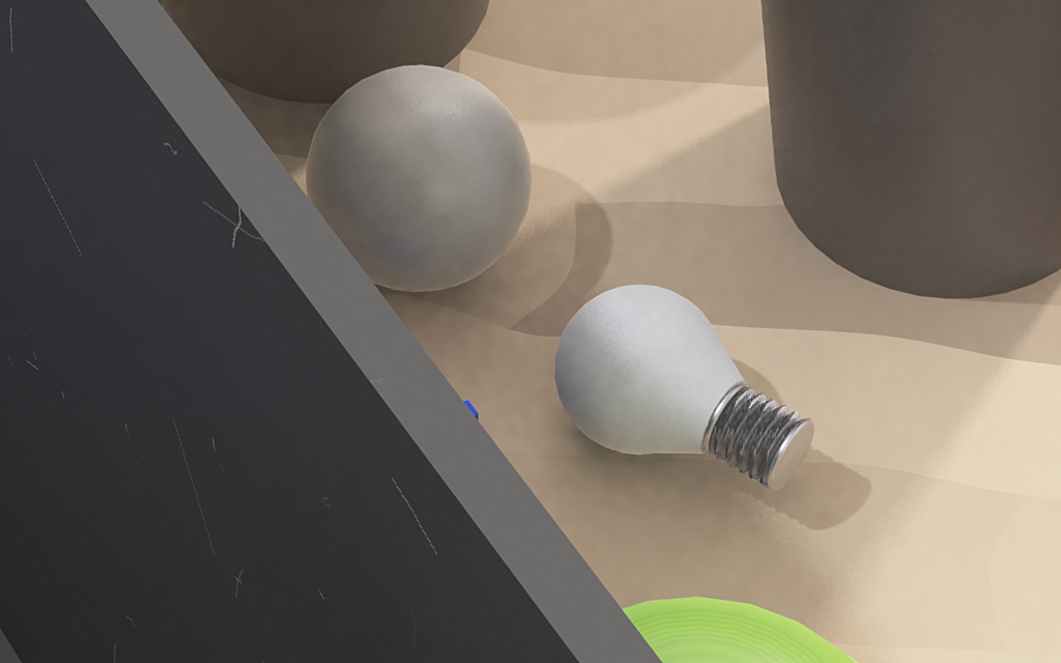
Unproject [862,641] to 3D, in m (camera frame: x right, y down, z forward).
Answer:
(0.055, 0.051, 0.563)

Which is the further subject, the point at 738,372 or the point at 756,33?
the point at 756,33

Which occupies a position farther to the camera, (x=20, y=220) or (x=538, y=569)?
(x=20, y=220)

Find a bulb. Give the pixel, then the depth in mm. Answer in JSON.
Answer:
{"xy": [670, 387], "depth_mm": 566}

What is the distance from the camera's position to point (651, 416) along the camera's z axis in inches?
22.33

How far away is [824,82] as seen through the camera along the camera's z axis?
57.1 centimetres

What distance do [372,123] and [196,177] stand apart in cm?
24.1

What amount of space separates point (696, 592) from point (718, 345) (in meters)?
0.042

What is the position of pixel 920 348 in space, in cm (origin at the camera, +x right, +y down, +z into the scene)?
(6.9, 0.3, 60.1)

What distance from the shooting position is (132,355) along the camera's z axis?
1.306 feet

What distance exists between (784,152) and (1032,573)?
0.089 meters

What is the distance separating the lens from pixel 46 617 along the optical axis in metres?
0.519

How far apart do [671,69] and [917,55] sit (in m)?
0.099

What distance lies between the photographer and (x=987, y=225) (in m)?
0.588

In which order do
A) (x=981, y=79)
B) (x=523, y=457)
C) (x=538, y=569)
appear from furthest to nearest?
(x=523, y=457), (x=981, y=79), (x=538, y=569)

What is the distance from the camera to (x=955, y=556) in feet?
1.882

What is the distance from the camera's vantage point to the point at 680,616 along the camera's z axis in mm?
494

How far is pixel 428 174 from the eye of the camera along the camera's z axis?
578 mm
